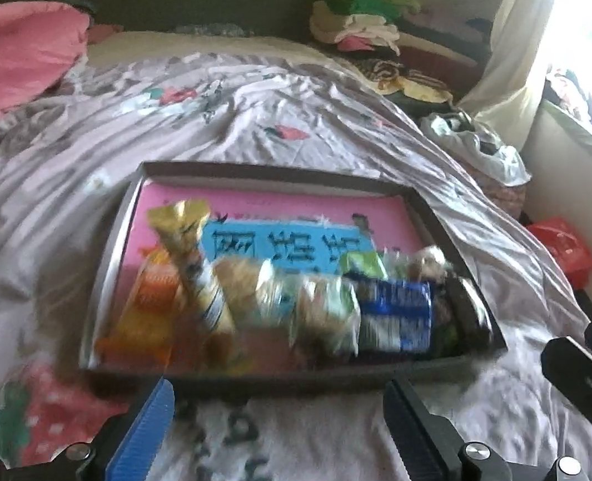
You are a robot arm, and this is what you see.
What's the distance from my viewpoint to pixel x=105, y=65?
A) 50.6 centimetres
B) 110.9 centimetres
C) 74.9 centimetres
C
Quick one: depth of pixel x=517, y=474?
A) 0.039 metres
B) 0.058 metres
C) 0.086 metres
B
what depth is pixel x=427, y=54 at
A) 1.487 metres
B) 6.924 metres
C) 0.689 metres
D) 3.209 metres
A
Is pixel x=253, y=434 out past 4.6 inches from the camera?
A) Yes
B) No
A
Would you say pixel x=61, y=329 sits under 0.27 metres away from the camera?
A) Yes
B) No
A
